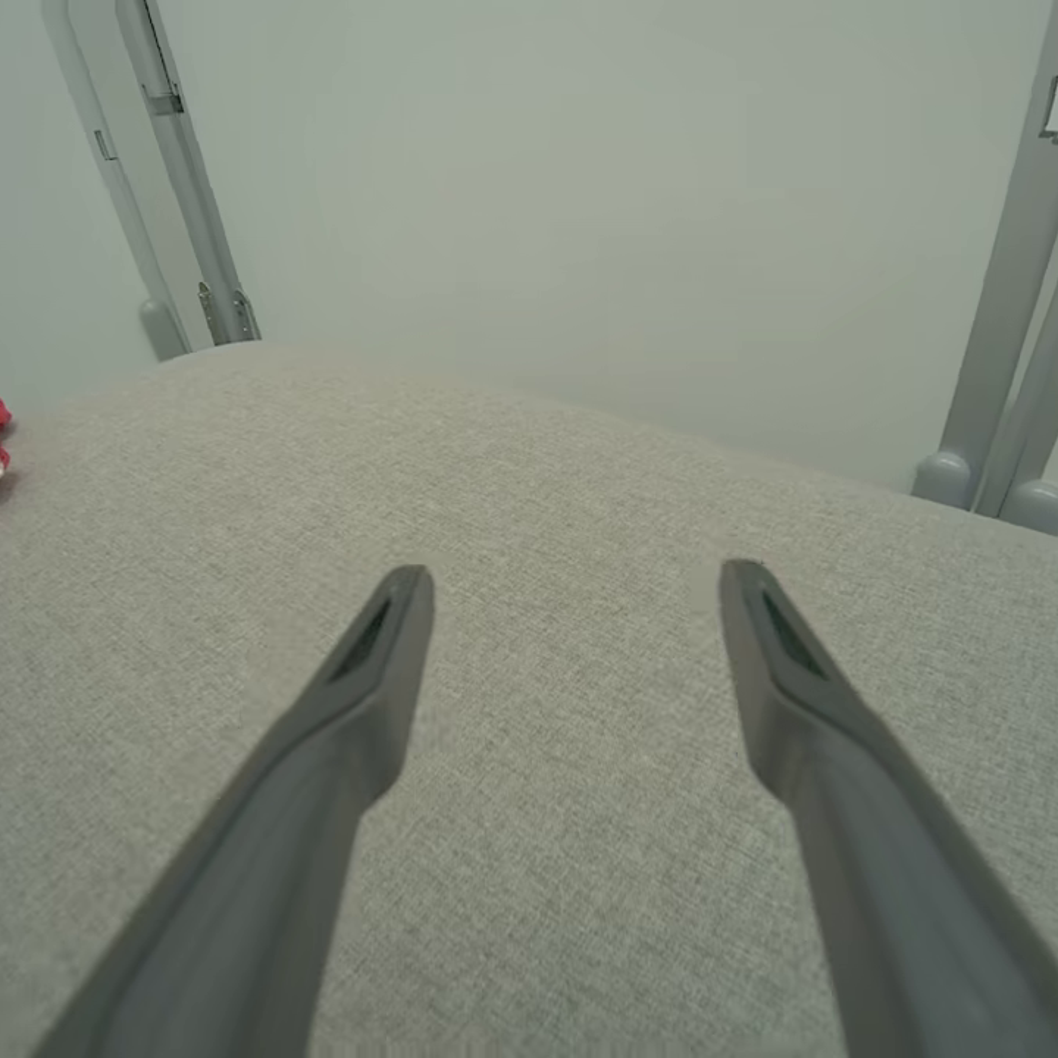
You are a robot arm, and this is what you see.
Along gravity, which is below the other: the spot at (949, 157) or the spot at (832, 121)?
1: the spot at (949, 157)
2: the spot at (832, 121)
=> 1: the spot at (949, 157)
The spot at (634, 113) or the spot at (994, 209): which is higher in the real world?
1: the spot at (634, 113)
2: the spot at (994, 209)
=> 1: the spot at (634, 113)
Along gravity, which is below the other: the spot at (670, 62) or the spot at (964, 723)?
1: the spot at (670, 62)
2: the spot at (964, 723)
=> 2: the spot at (964, 723)
